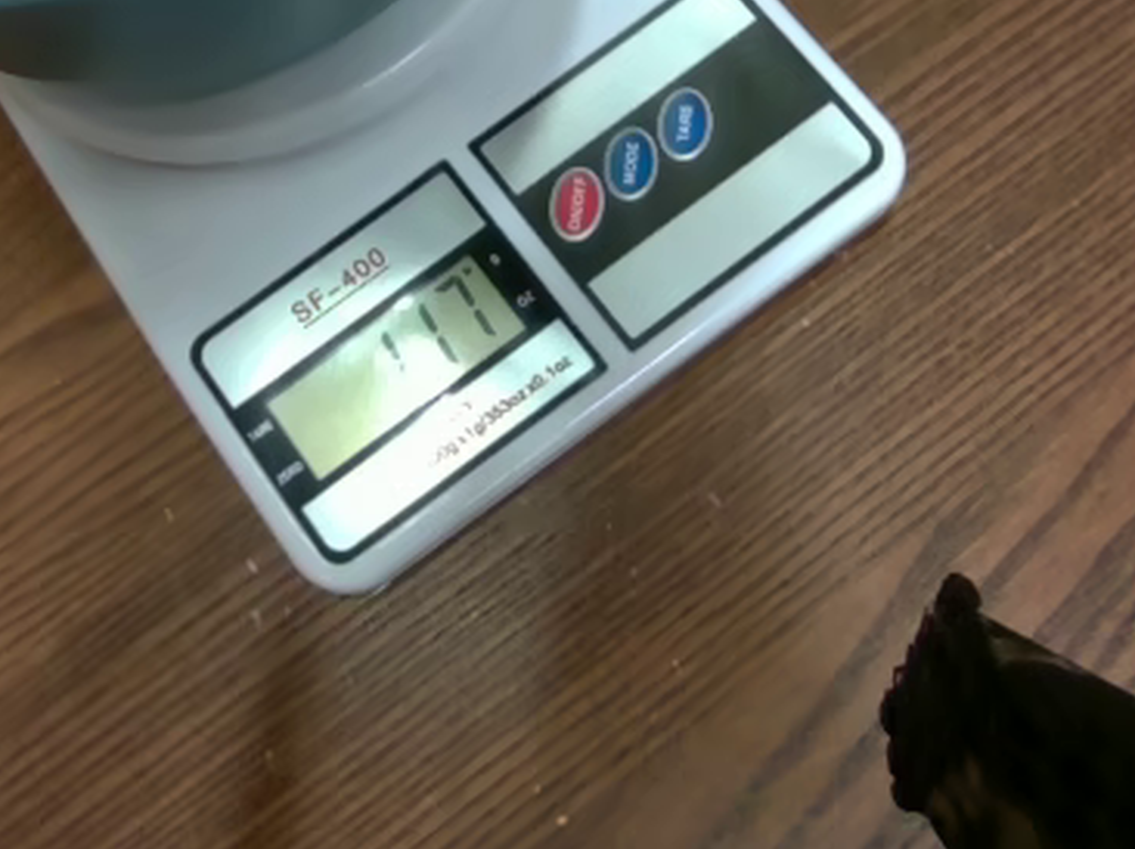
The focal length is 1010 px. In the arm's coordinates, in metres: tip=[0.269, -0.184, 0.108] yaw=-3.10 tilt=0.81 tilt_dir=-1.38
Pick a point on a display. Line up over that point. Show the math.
Display: pixel (392, 364)
Going straight down, the gripper lands at: (526, 658)
Offset right in the image ≈ -0.024 m
Offset up in the image ≈ 0.056 m
Image right, in the arm's axes = (cos(yaw), sin(yaw)) = (cos(-3.10), sin(-3.10)) = (-0.999, -0.042)
Image up, in the arm's axes = (-sin(yaw), cos(yaw)) = (0.042, -0.999)
Move = offset right · image right + offset up · image up = -0.024 · (-0.999, -0.042) + 0.056 · (0.042, -0.999) = (0.026, -0.055) m
Goal = tip + move = (0.269, -0.184) + (0.026, -0.055) = (0.295, -0.239) m
Distance to move = √(0.026² + (-0.055)²) = 0.061 m
Lined up before the move (within 0.02 m)? 0.061 ≥ 0.02, so no
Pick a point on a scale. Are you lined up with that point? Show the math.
Scale: pixel (748, 206)
Going straight down, the gripper lands at: (526, 658)
Offset right in the image ≈ 0.050 m
Offset up in the image ≈ 0.088 m
Image right, in the arm's axes = (cos(yaw), sin(yaw)) = (cos(-3.10), sin(-3.10)) = (-0.999, -0.042)
Image up, in the arm's axes = (-sin(yaw), cos(yaw)) = (0.042, -0.999)
Move = offset right · image right + offset up · image up = 0.050 · (-0.999, -0.042) + 0.088 · (0.042, -0.999) = (-0.046, -0.090) m
Goal = tip + move = (0.269, -0.184) + (-0.046, -0.090) = (0.223, -0.274) m
Distance to move = √((-0.046)² + (-0.090)²) = 0.101 m
Lined up (within 0.02 m)? 0.101 ≥ 0.02, so no
